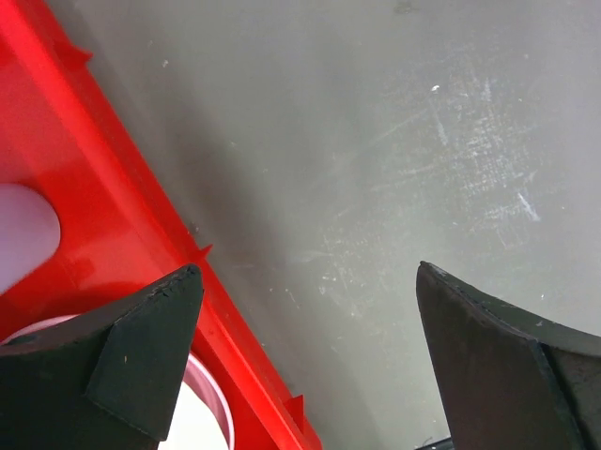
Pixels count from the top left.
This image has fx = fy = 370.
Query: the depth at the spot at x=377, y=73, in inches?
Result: About 9.7 in.
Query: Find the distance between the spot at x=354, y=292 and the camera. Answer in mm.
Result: About 287 mm.
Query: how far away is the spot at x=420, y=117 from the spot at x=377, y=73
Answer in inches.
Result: About 1.7 in.
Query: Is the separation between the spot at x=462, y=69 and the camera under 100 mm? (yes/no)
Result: No.
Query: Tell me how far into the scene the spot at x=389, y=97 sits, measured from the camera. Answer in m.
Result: About 0.250 m.
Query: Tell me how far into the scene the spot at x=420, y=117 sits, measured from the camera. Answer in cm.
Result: About 25.4 cm.
